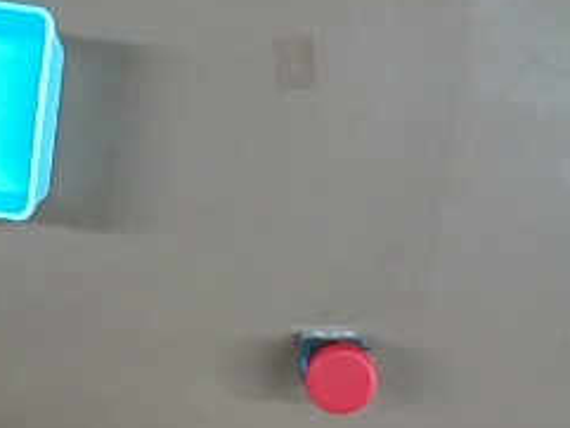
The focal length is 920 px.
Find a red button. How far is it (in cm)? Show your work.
Position in the image: (341, 370)
Opposite edges: (306, 378), (377, 378)
Size in the image = 377 − 306 = 71 px
Actual size ≈ 3.8 cm
Depth = focal length × actual size / size in the image = 920 × 3.8 / 71 = 49.2 cm
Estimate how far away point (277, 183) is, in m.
0.548
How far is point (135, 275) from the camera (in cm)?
55.6
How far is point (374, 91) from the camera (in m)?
0.539
